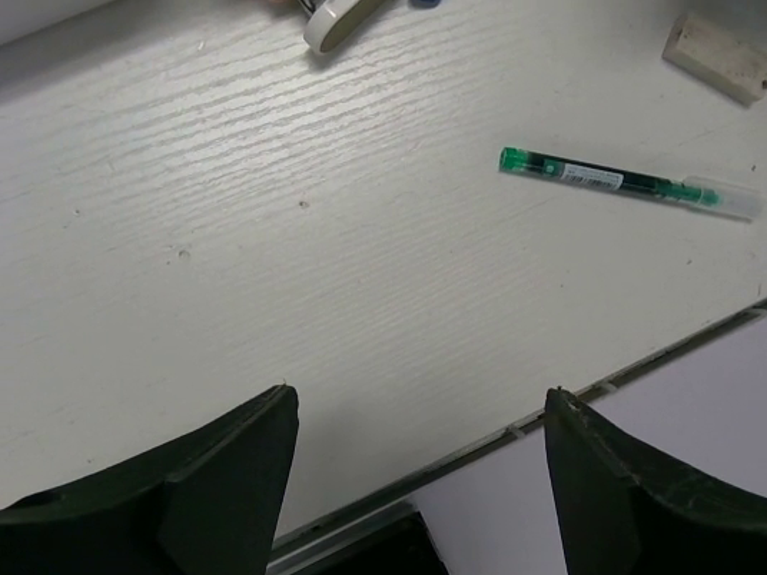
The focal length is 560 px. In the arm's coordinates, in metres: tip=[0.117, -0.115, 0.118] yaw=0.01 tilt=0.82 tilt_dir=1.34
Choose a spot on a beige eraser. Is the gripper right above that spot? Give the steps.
Beige eraser: at (709, 52)
Spot straight below the gripper: (367, 350)
Gap right in the picture ≈ 0.160 m
Gap up in the picture ≈ 0.140 m
Picture right, in the arm's axes = (cos(yaw), sin(yaw)) = (cos(0.01), sin(0.01)) = (1.000, 0.010)
Picture up, in the arm's axes = (-sin(yaw), cos(yaw)) = (-0.010, 1.000)
Move = gap right × picture right + gap up × picture up = 0.160 × (1.000, 0.010) + 0.140 × (-0.010, 1.000) = (0.159, 0.142) m
Target = tip + move = (0.117, -0.115) + (0.159, 0.142) = (0.276, 0.027) m
Length of the move = √(0.159² + 0.142²) = 0.213 m
Lined up (within 0.02 m)? 0.213 ≥ 0.02, so no
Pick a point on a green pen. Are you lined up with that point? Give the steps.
Green pen: at (699, 195)
Spot straight below the gripper: (367, 350)
Gap right in the picture ≈ 0.164 m
Gap up in the picture ≈ 0.075 m
Picture right, in the arm's axes = (cos(yaw), sin(yaw)) = (cos(0.01), sin(0.01)) = (1.000, 0.010)
Picture up, in the arm's axes = (-sin(yaw), cos(yaw)) = (-0.010, 1.000)
Move = gap right × picture right + gap up × picture up = 0.164 × (1.000, 0.010) + 0.075 × (-0.010, 1.000) = (0.163, 0.077) m
Target = tip + move = (0.117, -0.115) + (0.163, 0.077) = (0.280, -0.038) m
Length of the move = √(0.163² + 0.077²) = 0.180 m
Lined up (within 0.02 m)? 0.180 ≥ 0.02, so no
